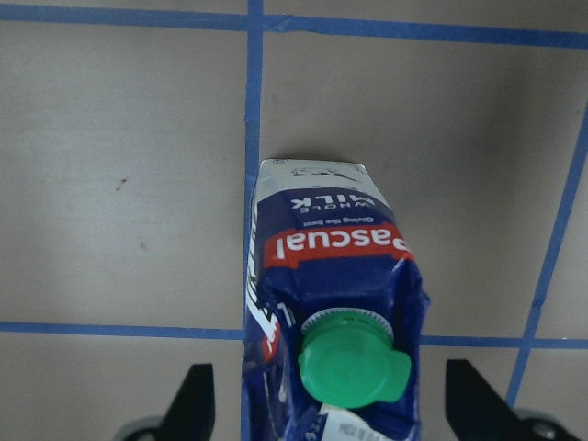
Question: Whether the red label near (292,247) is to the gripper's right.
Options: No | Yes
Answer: No

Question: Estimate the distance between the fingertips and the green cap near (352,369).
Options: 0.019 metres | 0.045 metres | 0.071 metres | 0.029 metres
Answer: 0.029 metres

